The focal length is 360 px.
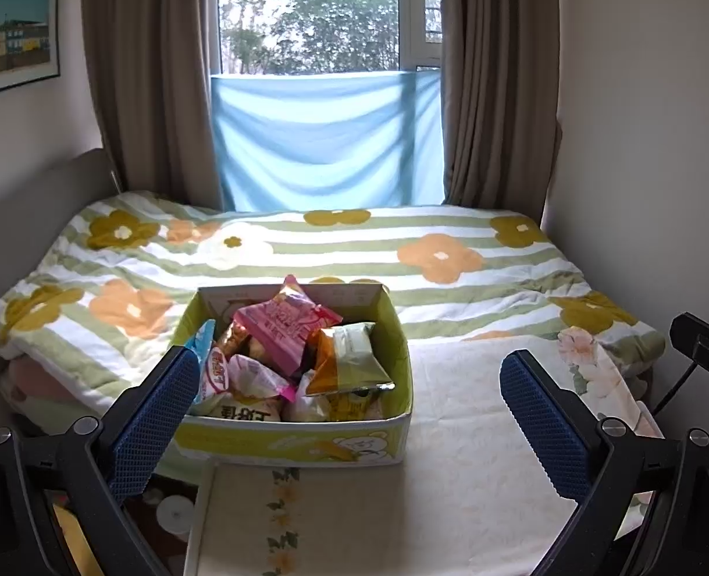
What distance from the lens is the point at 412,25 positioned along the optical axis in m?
1.23

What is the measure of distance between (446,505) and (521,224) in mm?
1326

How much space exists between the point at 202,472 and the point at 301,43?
1559 millimetres

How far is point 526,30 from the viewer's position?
1.08 metres

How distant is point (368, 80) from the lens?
4.469 ft

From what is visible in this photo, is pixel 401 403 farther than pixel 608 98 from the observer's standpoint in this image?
No

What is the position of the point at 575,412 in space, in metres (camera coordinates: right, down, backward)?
(0.058, 0.034, -0.078)

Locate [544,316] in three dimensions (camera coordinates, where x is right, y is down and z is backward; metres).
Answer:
(0.518, 0.089, -0.883)

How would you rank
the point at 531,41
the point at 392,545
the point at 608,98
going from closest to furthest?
1. the point at 392,545
2. the point at 608,98
3. the point at 531,41

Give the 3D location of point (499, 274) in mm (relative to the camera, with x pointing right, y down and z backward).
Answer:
(487, -37, -1141)

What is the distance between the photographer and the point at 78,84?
105.2 centimetres

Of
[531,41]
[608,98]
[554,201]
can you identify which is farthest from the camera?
[554,201]

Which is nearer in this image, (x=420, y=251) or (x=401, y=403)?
(x=401, y=403)

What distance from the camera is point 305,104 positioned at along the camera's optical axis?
139.9 cm

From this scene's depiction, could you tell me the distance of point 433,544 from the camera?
13.90 inches

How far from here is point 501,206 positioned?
1658mm

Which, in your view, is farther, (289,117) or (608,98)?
(289,117)

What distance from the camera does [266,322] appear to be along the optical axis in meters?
0.51

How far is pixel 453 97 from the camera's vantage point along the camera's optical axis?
4.304 feet

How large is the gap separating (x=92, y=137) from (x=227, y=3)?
0.86 metres

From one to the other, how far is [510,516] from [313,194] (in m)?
1.49

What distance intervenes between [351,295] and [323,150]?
44.06 inches

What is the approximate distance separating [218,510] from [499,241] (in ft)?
4.22
